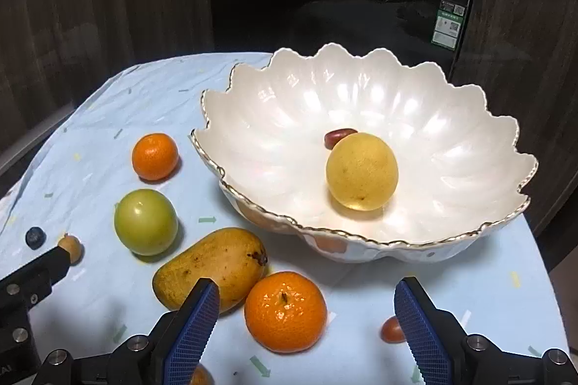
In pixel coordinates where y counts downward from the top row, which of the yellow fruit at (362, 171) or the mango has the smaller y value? The yellow fruit.
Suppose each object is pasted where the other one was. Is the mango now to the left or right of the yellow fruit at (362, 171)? Right.
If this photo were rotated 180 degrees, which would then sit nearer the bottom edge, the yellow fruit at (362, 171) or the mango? The yellow fruit.
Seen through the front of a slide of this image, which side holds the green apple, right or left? Left.
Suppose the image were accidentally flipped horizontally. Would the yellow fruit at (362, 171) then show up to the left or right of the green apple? Left.
